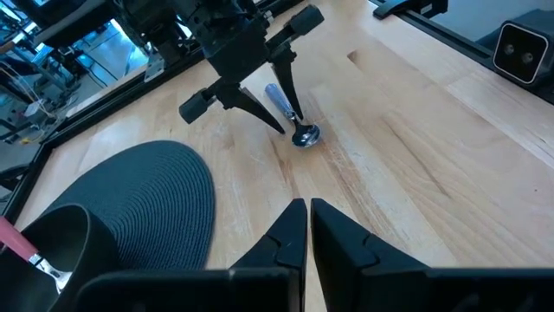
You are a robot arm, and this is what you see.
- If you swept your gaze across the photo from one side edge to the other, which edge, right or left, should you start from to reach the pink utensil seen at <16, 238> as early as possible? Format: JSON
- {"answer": "left"}
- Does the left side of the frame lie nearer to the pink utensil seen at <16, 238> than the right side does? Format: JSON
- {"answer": "yes"}
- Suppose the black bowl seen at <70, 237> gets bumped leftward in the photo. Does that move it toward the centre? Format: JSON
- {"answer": "no"}
